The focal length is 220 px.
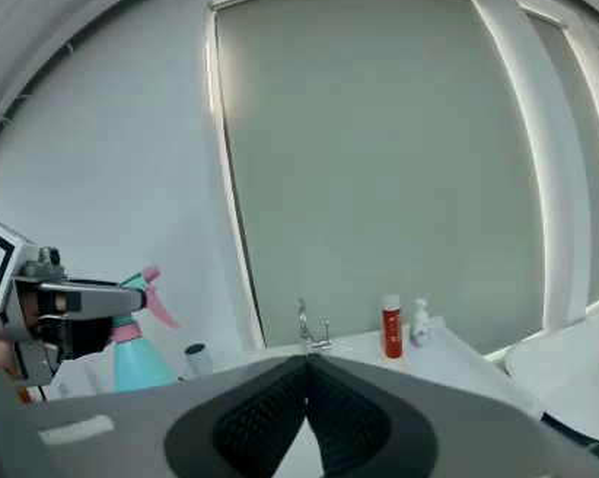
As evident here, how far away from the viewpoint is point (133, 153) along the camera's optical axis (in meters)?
0.77

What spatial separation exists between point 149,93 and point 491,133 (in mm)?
1570

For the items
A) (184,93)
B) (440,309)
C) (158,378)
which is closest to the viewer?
(158,378)

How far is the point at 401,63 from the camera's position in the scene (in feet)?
2.64

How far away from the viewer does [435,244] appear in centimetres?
85.3

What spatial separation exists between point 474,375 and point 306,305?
65.1 cm

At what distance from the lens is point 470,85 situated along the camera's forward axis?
78.3 centimetres

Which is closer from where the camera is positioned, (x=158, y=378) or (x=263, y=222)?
(x=158, y=378)

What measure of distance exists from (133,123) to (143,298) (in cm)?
96.7

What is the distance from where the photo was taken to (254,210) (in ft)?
2.92

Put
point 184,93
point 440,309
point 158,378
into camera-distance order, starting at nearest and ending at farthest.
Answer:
point 158,378, point 184,93, point 440,309

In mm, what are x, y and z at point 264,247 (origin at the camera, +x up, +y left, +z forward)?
(-33, 144, 898)

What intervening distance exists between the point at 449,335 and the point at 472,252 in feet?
1.40

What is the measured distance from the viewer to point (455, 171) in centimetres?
82.6

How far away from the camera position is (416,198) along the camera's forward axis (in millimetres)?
847

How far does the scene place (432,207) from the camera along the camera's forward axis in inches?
33.25

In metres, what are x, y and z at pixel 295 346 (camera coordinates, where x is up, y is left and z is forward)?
(-0.428, 0.019, 0.822)

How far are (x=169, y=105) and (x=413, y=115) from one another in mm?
1015

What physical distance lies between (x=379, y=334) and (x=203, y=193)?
0.84 m

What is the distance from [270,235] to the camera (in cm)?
89.3

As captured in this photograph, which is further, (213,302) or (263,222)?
(263,222)

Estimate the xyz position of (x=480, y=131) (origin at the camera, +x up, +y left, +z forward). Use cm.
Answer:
(51.5, -84.6, 80.1)

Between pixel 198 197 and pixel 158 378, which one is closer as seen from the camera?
pixel 158 378
